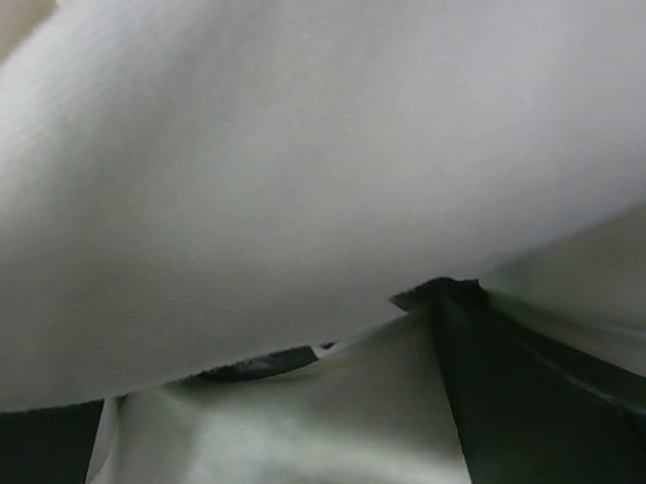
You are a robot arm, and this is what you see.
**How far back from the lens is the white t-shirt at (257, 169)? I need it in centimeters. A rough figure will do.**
It's about 8 centimeters away.

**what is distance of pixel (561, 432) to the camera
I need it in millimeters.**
88 millimeters.

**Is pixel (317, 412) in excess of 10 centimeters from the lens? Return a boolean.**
True

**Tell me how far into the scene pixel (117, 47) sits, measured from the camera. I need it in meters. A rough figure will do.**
Its depth is about 0.07 meters.

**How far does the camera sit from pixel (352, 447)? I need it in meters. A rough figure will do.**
Looks like 0.14 meters.

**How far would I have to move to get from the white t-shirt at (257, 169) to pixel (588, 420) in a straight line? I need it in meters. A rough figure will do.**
Estimated: 0.06 meters.

